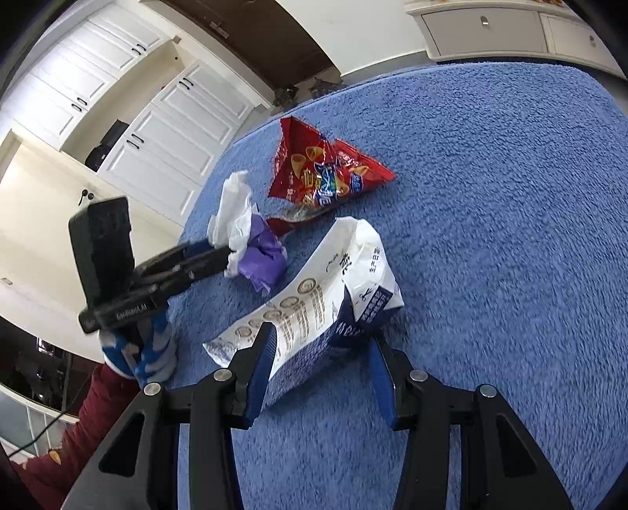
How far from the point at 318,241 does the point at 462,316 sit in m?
0.107

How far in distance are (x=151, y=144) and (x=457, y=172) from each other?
1.978 m

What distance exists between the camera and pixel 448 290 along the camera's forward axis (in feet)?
0.340

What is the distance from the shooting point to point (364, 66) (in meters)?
1.097

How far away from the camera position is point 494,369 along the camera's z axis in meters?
0.076

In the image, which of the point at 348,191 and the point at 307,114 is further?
the point at 307,114

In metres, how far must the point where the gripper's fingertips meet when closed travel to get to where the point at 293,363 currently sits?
0.025

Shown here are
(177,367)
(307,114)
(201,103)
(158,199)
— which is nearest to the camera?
(177,367)

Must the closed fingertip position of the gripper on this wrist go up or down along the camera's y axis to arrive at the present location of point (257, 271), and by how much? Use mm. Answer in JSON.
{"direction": "up", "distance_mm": 34}

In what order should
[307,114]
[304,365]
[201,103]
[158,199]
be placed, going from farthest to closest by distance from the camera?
1. [201,103]
2. [158,199]
3. [307,114]
4. [304,365]

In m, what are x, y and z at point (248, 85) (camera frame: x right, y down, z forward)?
(-0.675, -1.751, 1.778)

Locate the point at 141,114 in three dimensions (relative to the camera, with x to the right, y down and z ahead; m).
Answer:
(-1.342, -1.154, 1.176)

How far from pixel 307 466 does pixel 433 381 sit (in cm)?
9.4

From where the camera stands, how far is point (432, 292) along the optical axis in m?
0.108

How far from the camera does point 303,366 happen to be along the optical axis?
0.129 m

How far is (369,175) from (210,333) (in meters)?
0.191

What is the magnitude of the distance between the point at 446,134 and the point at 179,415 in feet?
0.712

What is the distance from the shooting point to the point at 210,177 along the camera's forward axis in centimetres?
38.7

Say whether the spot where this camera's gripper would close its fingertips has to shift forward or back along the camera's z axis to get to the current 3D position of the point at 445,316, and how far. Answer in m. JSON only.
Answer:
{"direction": "back", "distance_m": 0.029}

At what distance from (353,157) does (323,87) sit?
1537 millimetres

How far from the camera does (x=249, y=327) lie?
0.509 feet

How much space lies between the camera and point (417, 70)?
18.4 cm

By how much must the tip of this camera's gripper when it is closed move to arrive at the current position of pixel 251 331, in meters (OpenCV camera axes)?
(-0.046, 0.006, 0.025)

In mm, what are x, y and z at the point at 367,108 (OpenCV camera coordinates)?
(49, -161, 203)

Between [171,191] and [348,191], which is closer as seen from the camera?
[348,191]

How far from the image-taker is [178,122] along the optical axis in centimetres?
145.1

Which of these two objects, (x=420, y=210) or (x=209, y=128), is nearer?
(x=420, y=210)
